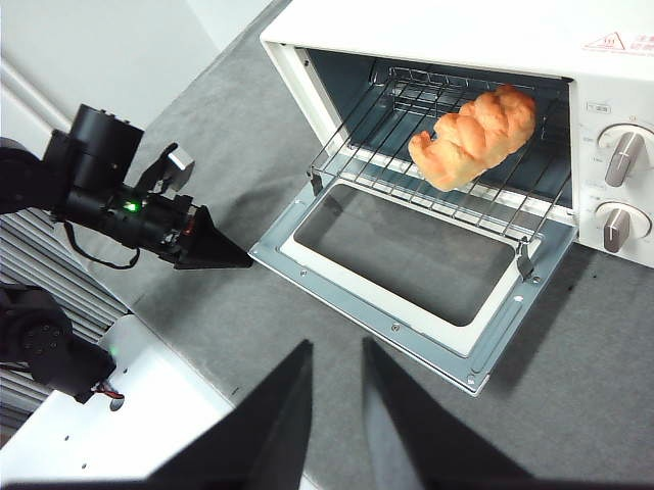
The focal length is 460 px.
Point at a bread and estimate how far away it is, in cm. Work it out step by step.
Pixel: (494, 125)
Edges: (420, 169), (534, 102)
Span in pixels = √((534 − 420)² + (169 − 102)²) = 132 px
Physical span ≈ 10.3 cm
Depth = focal length × physical span ÷ span in pixels = 460 × 10.3 ÷ 132 = 35.9 cm
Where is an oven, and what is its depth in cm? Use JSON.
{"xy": [441, 273], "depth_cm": 45.7}
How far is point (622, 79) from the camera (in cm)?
24.3
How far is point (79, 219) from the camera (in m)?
0.446
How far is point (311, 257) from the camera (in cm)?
48.8
